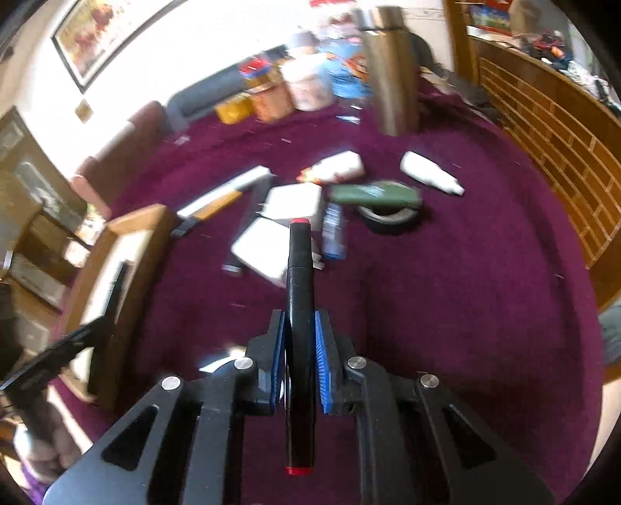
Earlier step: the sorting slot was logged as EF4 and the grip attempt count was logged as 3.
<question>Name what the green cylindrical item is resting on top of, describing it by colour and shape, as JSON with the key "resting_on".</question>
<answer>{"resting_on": "black round object"}</answer>
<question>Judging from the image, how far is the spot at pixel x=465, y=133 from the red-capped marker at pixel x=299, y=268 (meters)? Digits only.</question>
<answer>0.308</answer>
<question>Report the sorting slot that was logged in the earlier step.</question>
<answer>The sorting slot was logged as EF4.</answer>
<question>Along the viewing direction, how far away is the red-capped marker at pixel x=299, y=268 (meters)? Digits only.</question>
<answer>0.133</answer>
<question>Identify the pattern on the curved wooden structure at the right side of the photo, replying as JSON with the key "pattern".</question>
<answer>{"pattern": "brick"}</answer>
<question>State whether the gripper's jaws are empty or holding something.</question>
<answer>Holding something</answer>
